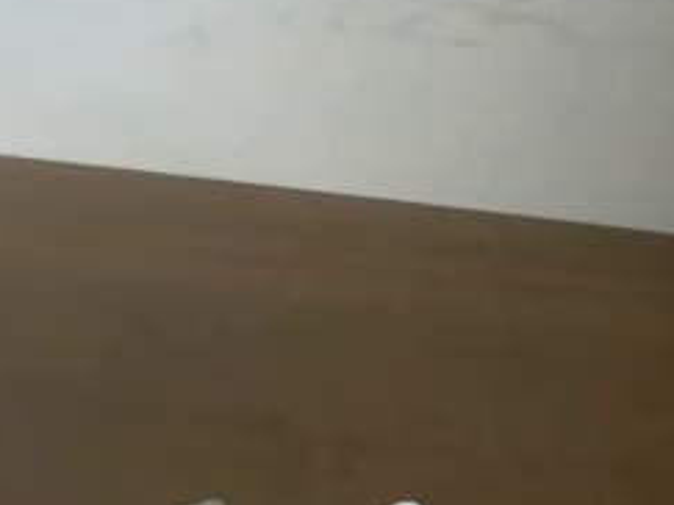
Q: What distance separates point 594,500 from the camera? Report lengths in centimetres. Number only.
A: 38.5
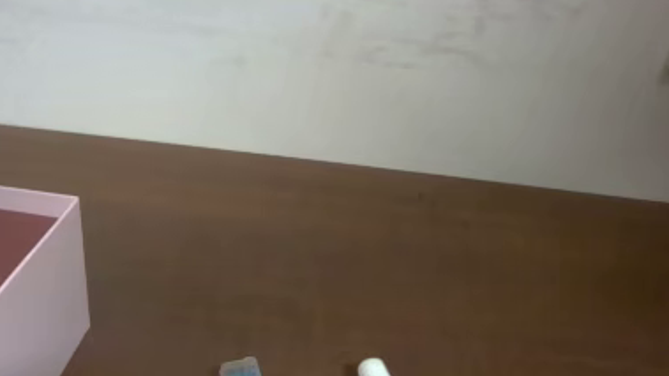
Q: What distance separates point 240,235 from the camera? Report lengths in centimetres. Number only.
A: 47.2
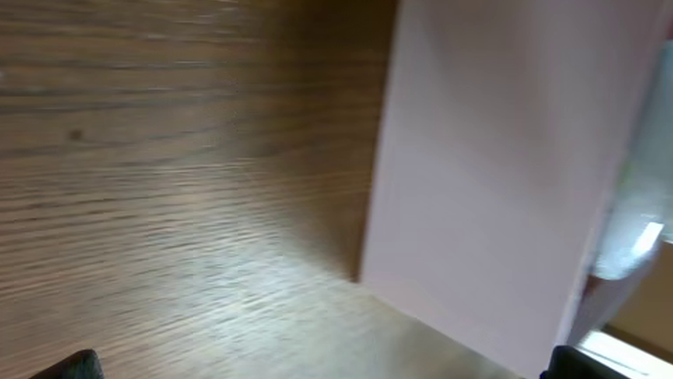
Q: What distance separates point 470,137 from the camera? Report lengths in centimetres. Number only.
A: 17.0
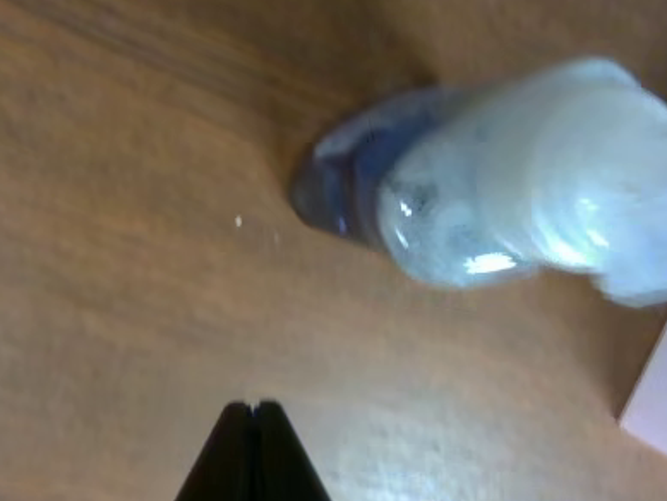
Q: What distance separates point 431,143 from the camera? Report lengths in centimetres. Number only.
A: 14.8
